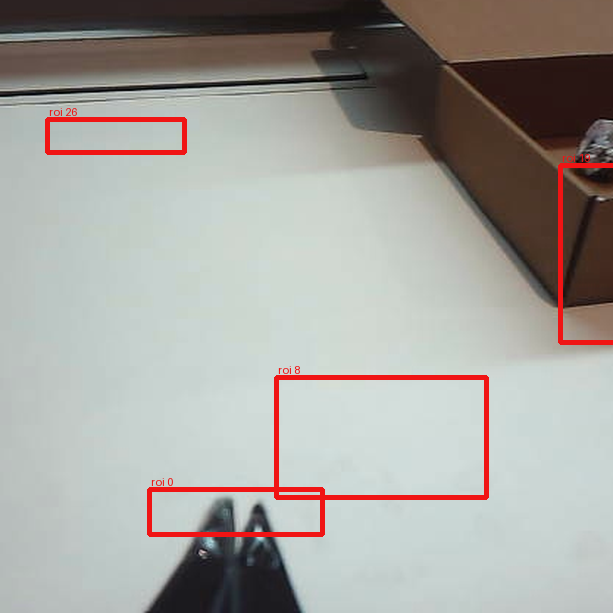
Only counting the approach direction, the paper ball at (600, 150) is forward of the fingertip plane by 0.357 meters.
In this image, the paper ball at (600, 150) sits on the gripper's right.
